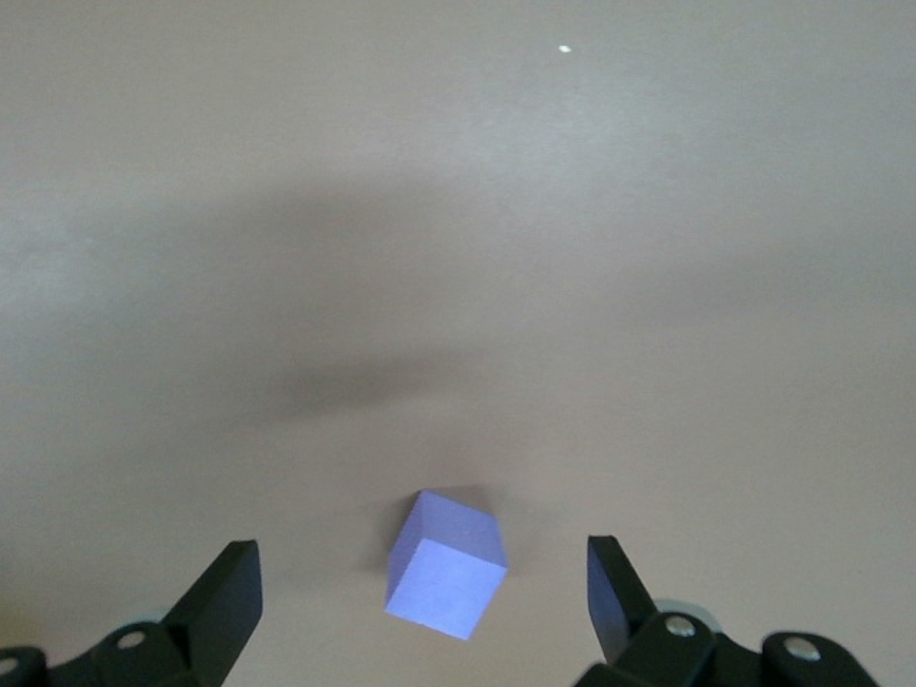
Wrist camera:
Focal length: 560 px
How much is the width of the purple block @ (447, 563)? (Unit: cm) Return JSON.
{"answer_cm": 7.8}
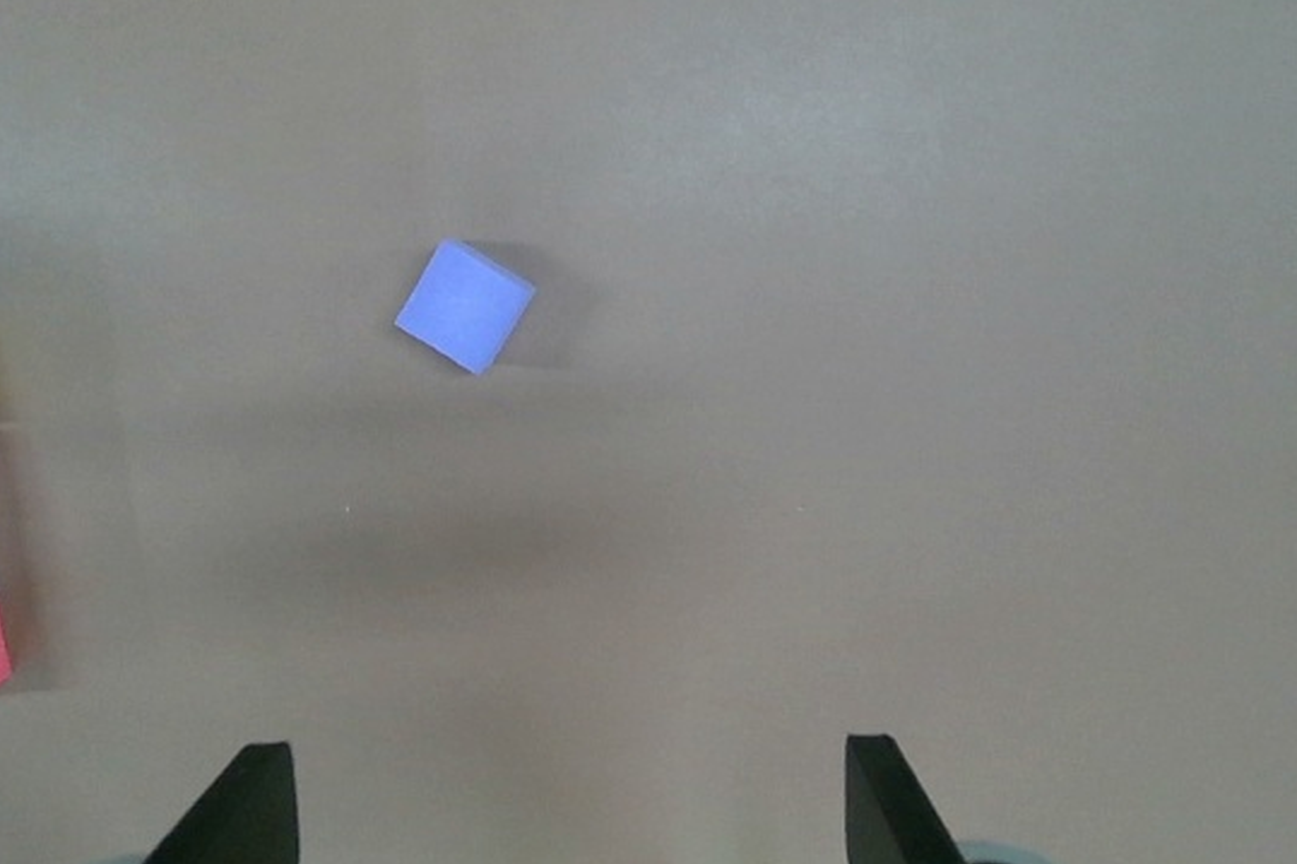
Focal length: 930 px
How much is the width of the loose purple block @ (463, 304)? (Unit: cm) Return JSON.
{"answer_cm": 6.3}
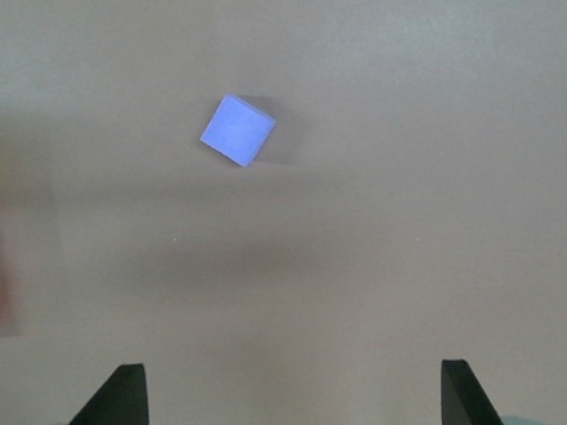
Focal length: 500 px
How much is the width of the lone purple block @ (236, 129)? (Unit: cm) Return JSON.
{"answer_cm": 6.3}
